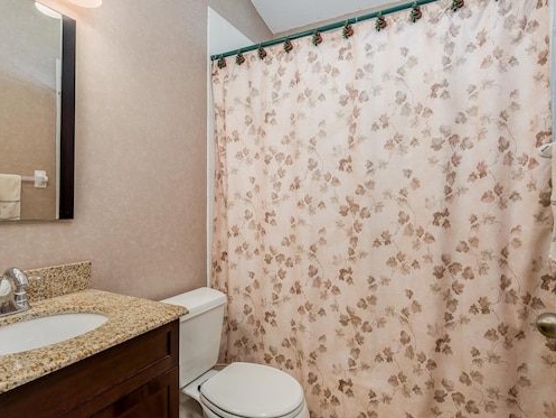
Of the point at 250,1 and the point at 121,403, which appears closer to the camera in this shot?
the point at 121,403

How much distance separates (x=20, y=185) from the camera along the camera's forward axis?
43.8 inches

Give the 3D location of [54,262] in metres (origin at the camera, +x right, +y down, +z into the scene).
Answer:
(-0.82, 0.20, 1.20)

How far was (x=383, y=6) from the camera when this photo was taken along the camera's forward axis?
2285mm

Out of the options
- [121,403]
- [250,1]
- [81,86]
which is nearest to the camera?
[121,403]

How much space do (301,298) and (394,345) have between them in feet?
1.54

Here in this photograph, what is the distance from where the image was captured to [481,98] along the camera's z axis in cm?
144

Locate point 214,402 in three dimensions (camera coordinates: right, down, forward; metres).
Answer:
(-0.26, 0.78, 1.38)

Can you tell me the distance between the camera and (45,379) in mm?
693

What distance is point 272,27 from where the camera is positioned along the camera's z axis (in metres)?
2.57

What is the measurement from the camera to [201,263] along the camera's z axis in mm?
1942

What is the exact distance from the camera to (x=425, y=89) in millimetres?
1524

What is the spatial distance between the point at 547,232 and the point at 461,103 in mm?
594

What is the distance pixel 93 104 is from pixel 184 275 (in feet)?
3.07

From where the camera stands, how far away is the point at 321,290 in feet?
5.68

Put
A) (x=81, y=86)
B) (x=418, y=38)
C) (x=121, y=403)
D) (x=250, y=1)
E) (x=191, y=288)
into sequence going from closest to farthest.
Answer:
(x=121, y=403) → (x=81, y=86) → (x=418, y=38) → (x=191, y=288) → (x=250, y=1)

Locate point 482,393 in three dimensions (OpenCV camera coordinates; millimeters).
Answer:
(832, 754, 1478)

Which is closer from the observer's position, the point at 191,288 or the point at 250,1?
the point at 191,288

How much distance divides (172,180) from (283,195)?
577 millimetres

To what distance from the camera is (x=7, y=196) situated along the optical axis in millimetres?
1069

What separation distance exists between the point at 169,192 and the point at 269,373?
0.98m

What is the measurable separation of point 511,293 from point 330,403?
0.97 meters

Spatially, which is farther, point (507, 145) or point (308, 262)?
point (308, 262)
